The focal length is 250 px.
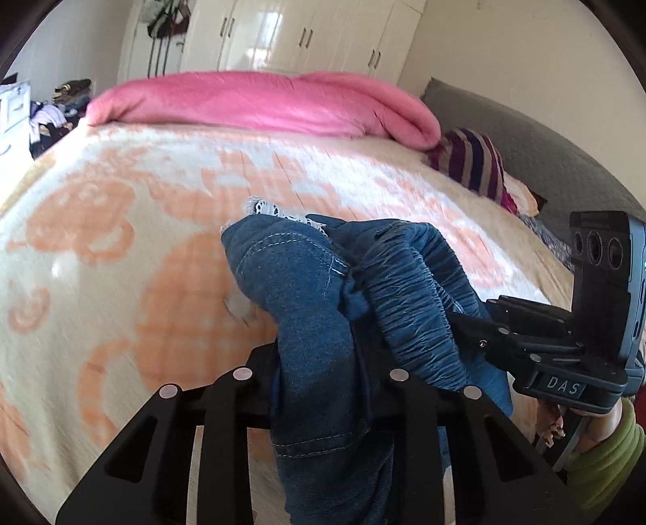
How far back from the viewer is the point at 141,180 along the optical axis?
0.30 m

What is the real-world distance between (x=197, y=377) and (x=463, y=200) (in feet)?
2.75

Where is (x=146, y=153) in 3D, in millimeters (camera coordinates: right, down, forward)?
(-352, -228, 372)

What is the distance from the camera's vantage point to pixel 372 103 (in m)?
0.97

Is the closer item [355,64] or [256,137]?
[256,137]

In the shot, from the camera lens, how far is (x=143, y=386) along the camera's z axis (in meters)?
0.12

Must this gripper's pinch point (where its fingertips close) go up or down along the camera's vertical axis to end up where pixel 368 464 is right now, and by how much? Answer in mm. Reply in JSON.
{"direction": "down", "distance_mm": 42}

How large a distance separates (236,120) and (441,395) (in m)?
0.79

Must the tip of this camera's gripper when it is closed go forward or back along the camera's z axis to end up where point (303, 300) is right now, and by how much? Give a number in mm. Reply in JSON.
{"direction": "back", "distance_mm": 20}

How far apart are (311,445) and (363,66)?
9.866 ft

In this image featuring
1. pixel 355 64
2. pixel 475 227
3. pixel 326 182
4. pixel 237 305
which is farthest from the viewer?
pixel 355 64

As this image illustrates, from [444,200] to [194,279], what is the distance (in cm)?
60.1

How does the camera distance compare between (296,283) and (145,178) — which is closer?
(296,283)

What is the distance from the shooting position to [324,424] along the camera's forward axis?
7.8cm

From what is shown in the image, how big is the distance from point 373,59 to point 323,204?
275.6 centimetres

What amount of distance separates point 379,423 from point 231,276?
0.639ft

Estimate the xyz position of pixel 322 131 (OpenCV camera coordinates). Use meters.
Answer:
(0.006, -0.464, 0.768)

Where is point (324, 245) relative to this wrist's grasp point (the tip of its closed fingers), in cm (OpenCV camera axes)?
(0.3, -4.7, 0.9)

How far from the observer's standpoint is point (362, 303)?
0.13m

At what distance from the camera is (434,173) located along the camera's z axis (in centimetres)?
85.7

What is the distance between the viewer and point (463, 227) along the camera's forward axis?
46.7cm

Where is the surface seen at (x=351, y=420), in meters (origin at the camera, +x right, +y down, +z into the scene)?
(0.012, 0.058, 0.080)

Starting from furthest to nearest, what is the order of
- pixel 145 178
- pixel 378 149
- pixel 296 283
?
pixel 378 149 → pixel 145 178 → pixel 296 283

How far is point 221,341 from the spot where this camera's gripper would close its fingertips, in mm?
91

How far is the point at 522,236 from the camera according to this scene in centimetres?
67.2

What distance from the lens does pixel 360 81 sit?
949mm

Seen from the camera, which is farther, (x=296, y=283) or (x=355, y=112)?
(x=355, y=112)
